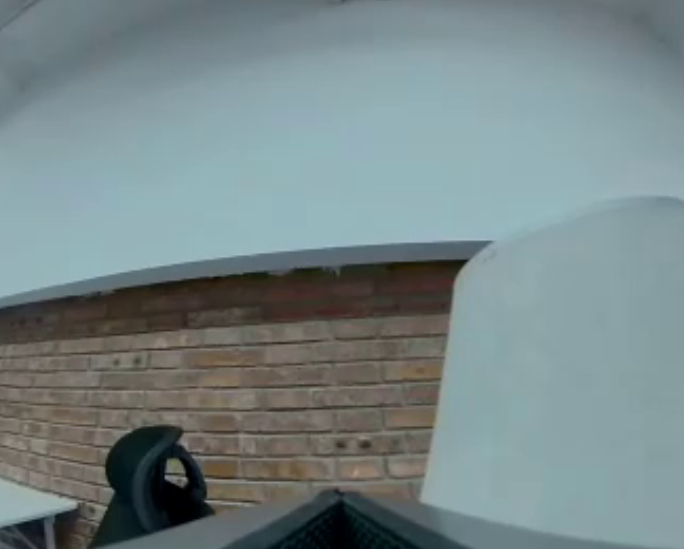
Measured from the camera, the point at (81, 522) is 24.7in away.
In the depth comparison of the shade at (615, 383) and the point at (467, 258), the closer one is the shade at (615, 383).
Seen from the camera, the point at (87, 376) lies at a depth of 32.4in.
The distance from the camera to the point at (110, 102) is 46.0in.
